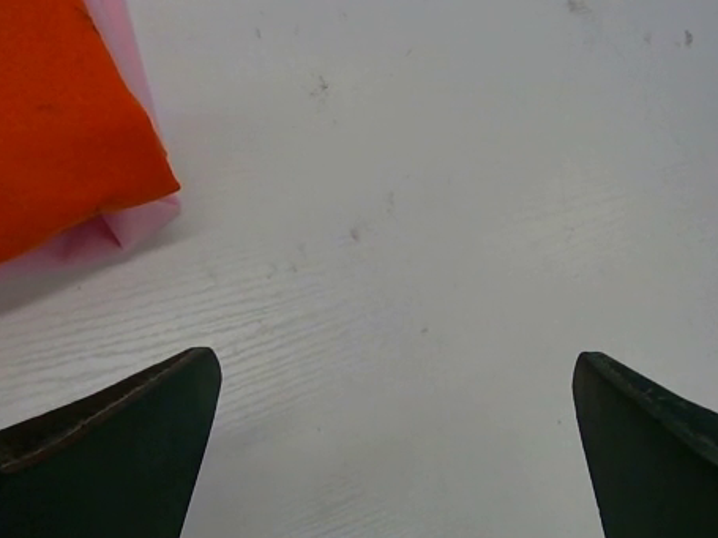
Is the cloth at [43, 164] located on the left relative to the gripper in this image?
Yep
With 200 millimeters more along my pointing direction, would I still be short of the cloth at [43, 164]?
Nope
